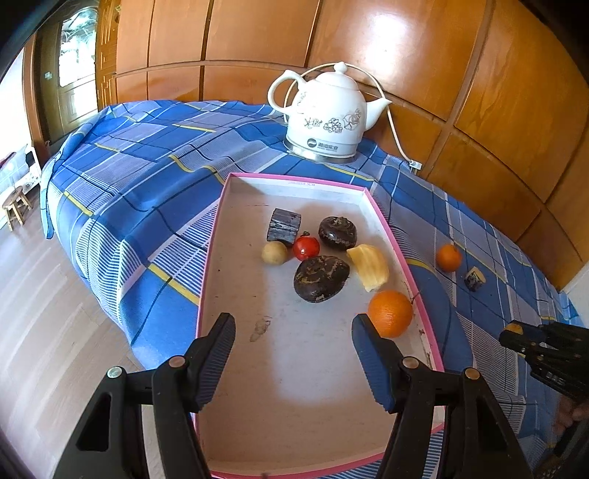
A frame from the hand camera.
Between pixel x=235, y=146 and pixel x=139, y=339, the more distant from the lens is pixel x=235, y=146.
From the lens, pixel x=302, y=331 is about 18.0 cm away.
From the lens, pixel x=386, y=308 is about 16.9 cm away.
